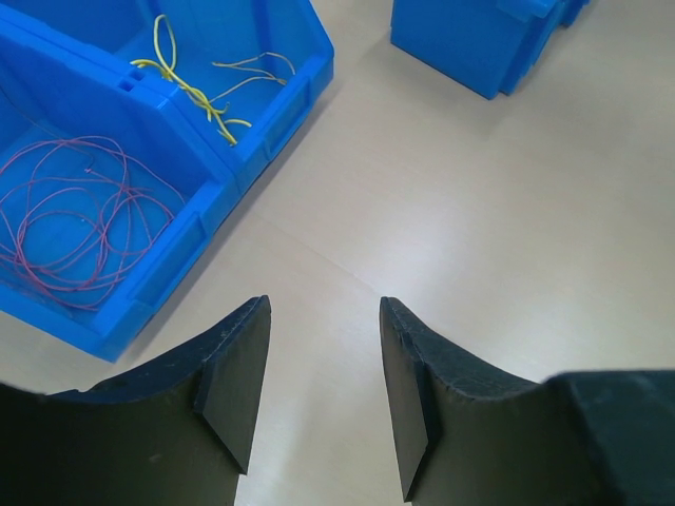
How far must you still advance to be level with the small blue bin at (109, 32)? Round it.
34 cm
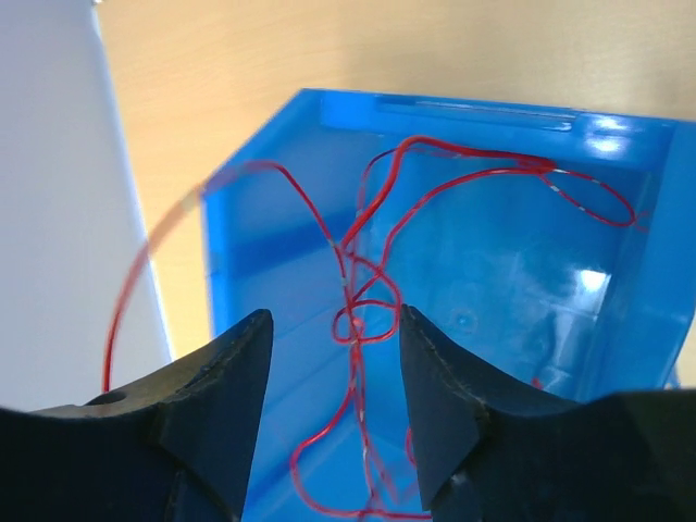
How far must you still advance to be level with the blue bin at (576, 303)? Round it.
4 cm
